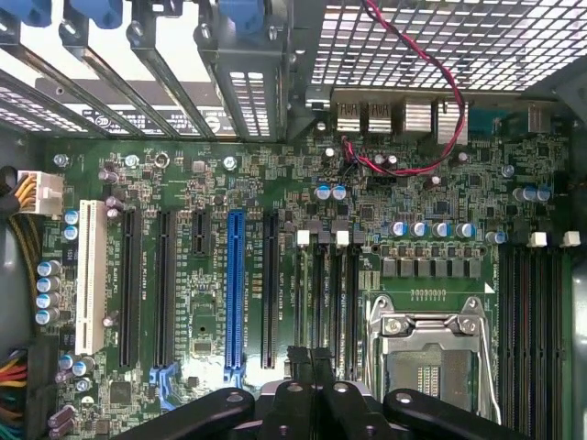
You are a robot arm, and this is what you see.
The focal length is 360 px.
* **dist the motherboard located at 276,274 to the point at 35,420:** 15.4 centimeters
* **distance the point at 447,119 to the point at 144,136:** 17.5 centimeters
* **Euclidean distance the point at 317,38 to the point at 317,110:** 7.0 centimeters
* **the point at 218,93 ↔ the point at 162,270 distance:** 11.6 centimeters
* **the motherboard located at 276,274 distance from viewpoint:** 21.9 centimeters
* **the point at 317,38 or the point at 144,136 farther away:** The point at 144,136
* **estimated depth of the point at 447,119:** 19.7 centimeters
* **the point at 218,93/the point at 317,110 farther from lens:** The point at 317,110
